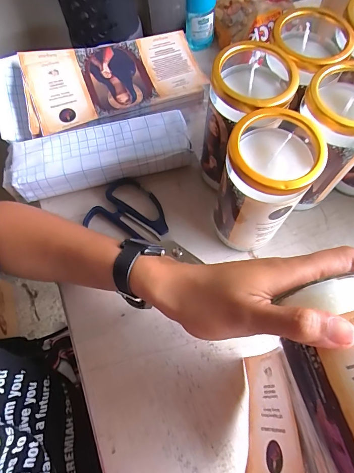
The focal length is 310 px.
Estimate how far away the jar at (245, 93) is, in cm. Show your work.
Opposite edges: (296, 67), (202, 175)
Real size ≈ 14.2 cm
Size in the image = √((296 - 202)² + (175 - 67)²) = 143 px
Distance from the camera = focal length · real size / size in the image = 310 · 14.2 / 143 = 30.8 cm
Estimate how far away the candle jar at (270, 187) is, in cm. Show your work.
Opposite edges: (311, 120), (220, 240)
Real size ≈ 13.1 cm
Size in the image = √((311 - 220)² + (240 - 120)²) = 151 px
Distance from the camera = focal length · real size / size in the image = 310 · 13.1 / 151 = 26.9 cm
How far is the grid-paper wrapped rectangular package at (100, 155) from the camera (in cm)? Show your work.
Opposite edges: (11, 175), (189, 137)
Real size ≈ 21.2 cm
Size in the image = √((189 - 11)² + (175 - 137)²) = 182 px
Distance from the camera = focal length · real size / size in the image = 310 · 21.2 / 182 = 36.1 cm
